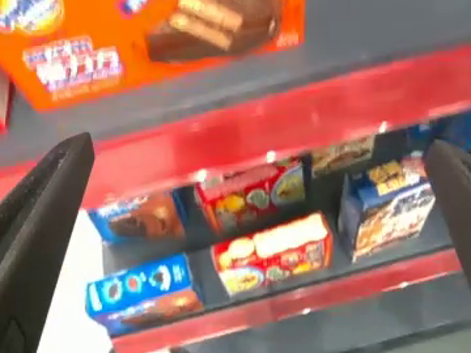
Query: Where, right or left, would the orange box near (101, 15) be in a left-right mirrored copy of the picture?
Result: right
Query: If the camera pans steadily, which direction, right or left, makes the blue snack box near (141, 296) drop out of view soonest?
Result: right
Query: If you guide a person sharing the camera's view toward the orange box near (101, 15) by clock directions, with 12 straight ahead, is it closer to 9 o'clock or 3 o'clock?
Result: 9 o'clock
